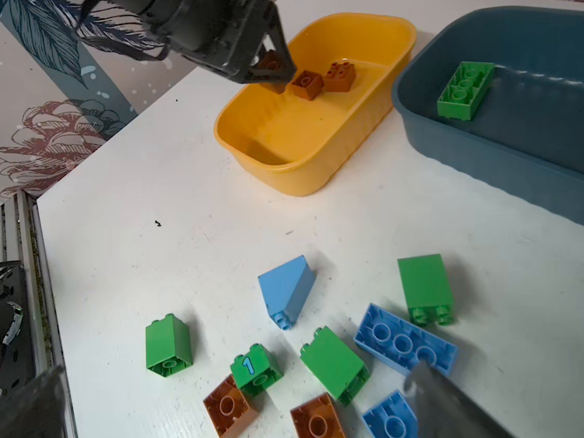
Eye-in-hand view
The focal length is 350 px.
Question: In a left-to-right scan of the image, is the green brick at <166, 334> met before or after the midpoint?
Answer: before

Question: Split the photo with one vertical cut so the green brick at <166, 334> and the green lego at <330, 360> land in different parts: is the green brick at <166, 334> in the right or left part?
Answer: left

